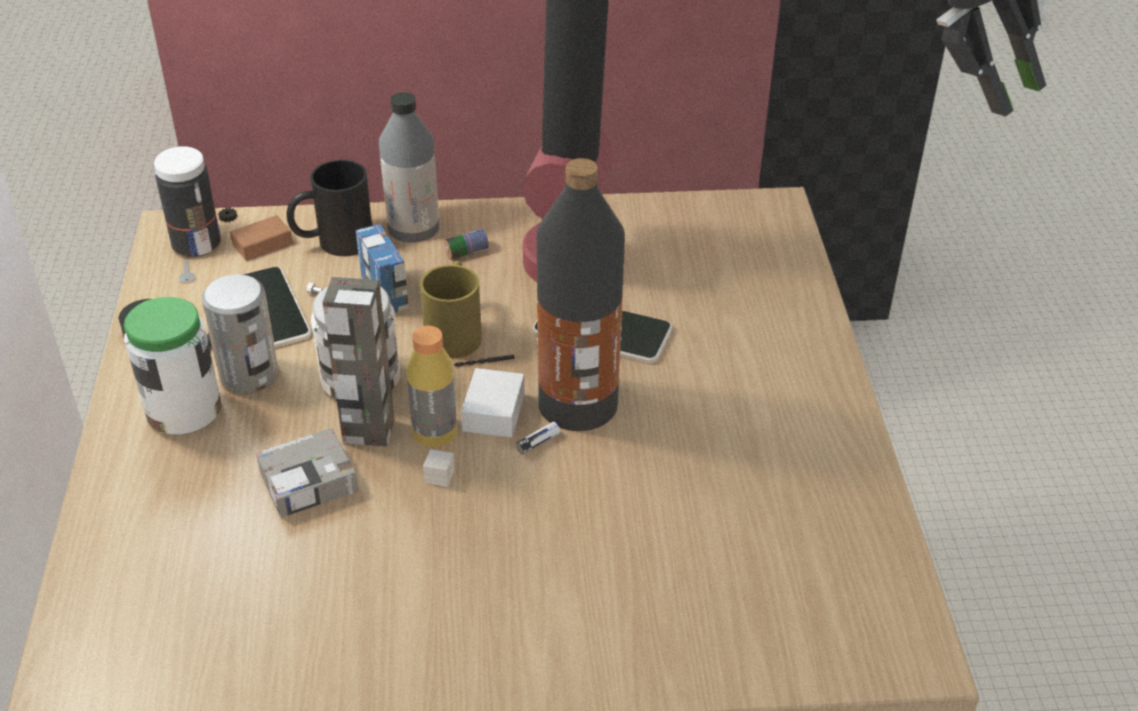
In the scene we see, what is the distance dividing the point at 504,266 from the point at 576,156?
0.201 meters

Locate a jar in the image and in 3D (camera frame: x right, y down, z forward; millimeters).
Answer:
(187, 202), at (-457, -184, 1656)

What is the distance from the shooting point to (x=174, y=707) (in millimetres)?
1229

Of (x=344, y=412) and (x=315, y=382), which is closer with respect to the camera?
(x=344, y=412)

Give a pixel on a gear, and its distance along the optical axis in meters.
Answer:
(228, 214), 1.771 meters

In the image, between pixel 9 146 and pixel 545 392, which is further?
pixel 9 146

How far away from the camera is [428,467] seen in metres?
1.417

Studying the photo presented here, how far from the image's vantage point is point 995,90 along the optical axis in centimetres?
137.8

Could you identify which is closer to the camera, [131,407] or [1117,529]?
[131,407]

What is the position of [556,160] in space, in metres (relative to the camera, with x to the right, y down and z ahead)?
(-0.014, -0.221, 1.566)

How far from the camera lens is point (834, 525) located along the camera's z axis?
139.3cm

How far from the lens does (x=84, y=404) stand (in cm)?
276.0

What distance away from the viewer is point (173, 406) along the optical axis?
4.755 ft

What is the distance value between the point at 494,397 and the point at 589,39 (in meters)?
0.395

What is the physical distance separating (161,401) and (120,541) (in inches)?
6.15

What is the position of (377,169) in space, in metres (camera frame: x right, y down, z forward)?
(-0.294, -0.286, 2.120)

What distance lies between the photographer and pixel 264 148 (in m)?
2.081

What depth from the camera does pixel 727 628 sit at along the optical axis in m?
1.297

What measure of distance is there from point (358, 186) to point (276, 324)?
0.197 metres
